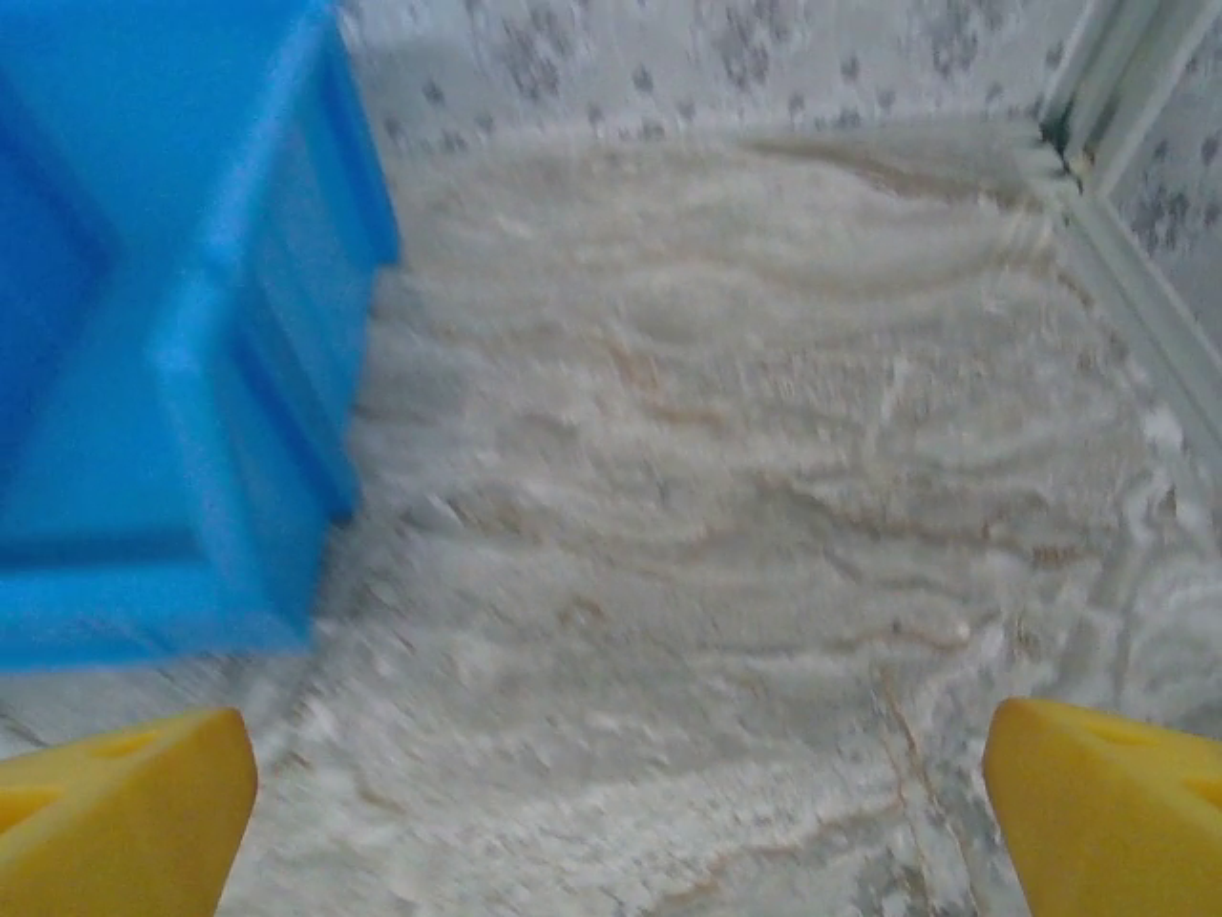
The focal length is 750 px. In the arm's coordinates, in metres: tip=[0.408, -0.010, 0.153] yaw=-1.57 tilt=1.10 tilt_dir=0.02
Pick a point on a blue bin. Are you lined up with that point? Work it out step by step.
Blue bin: pixel (125, 224)
Going straight down, the gripper lands at: (639, 895)
Error right in the image ≈ -0.236 m
Error up in the image ≈ 0.277 m
Image right, in the arm's axes = (cos(yaw), sin(yaw)) = (cos(-1.57), sin(-1.57)) = (0.001, -1.000)
Image up, in the arm's axes = (-sin(yaw), cos(yaw)) = (1.000, 0.001)
Move = error right × image right + error up × image up = -0.236 × (0.001, -1.000) + 0.277 × (1.000, 0.001) = (0.277, 0.236) m
Target = tip + move = (0.408, -0.010) + (0.277, 0.236) = (0.685, 0.226) m
Length of the move = √(0.277² + 0.236²) = 0.364 m
Lined up (within 0.02 m)? 0.364 ≥ 0.02, so no
